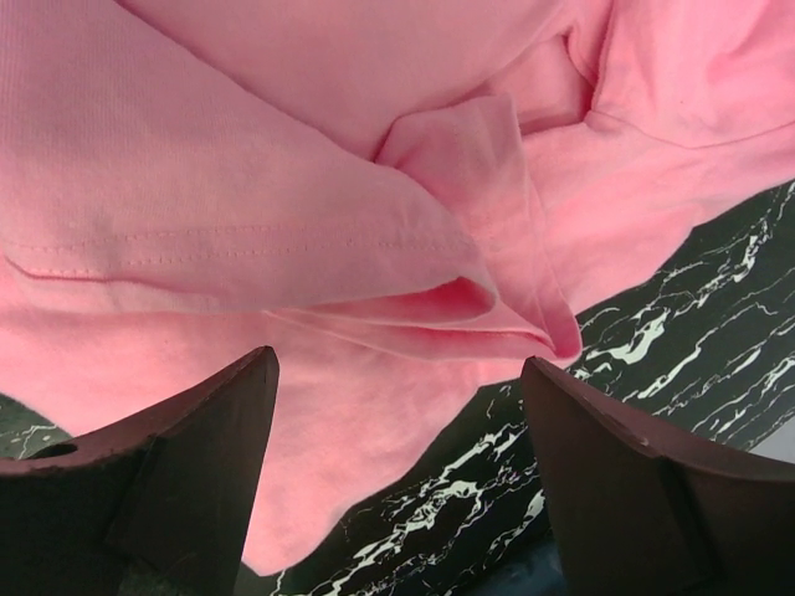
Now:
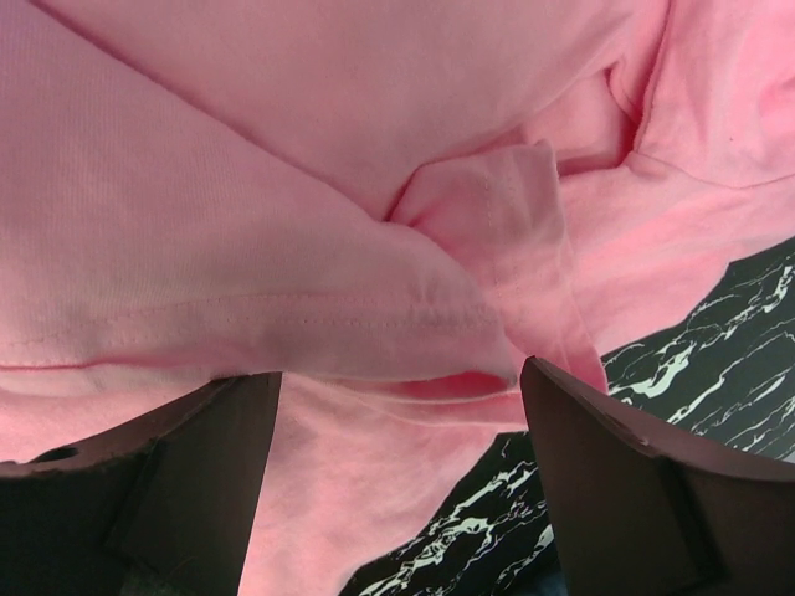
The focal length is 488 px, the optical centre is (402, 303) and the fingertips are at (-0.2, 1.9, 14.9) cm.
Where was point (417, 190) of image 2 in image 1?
[397, 138]
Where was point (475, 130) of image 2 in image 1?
[445, 86]
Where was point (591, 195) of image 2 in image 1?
[554, 150]
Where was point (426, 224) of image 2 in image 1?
[407, 166]
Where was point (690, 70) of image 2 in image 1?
[636, 34]
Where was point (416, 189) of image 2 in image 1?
[396, 137]
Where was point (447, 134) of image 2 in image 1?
[421, 89]
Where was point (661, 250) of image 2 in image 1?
[625, 207]
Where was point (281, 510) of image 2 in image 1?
[278, 449]
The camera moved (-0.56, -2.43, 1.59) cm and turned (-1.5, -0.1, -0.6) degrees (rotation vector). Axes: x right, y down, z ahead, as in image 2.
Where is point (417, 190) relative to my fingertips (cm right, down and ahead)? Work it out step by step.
Match in image 1: (397, 138)
Lens distortion: small
With the camera's turn undone = (397, 138) rotated by (1.5, 0.1, 0.6) degrees = (400, 124)
Parallax in y = 124 - 190 = -66 px
Pixels from centre = 124 - 303 = -179 px
Depth = (focal length * move down - pixels from centre * move ahead) / parallax = (488 * (-2.43) - (-179) * 1.59) / (-66) = (-1185.84 - (-284.61)) / (-66) = -901.23 / (-66) = 13.7 cm
Right of the camera = (x - centre x) * depth / focal length = (417 - 402) * 13.7 / 488 = 0.4 cm
Down from the camera = (y - centre y) * depth / focal length = (190 - 303) * 13.7 / 488 = -3.2 cm
From the fingertips = (right, down, depth) - fingertips = (0.4, -3.2, 13.7) - (-0.2, 1.9, 14.9) = (0.6, -5.1, -1.2) cm
Between the fingers? no
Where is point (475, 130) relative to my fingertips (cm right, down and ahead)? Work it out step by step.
Match in image 1: (445, 86)
Lens distortion: small
With the camera's turn undone = (445, 86) rotated by (1.5, 0.1, 0.6) degrees = (449, 71)
Parallax in y = 71 - 130 = -59 px
Pixels from centre = 71 - 303 = -232 px
Depth = (focal length * move down - pixels from centre * move ahead) / parallax = (488 * (-2.43) - (-232) * 1.59) / (-59) = (-1185.84 - (-368.88)) / (-59) = -816.96 / (-59) = 13.8 cm
Right of the camera = (x - centre x) * depth / focal length = (475 - 402) * 13.8 / 488 = 2.1 cm
Down from the camera = (y - centre y) * depth / focal length = (130 - 303) * 13.8 / 488 = -4.9 cm
From the fingertips = (right, down, depth) - fingertips = (2.1, -4.9, 13.8) - (-0.2, 1.9, 14.9) = (2.3, -6.8, -1.1) cm
Between the fingers? no
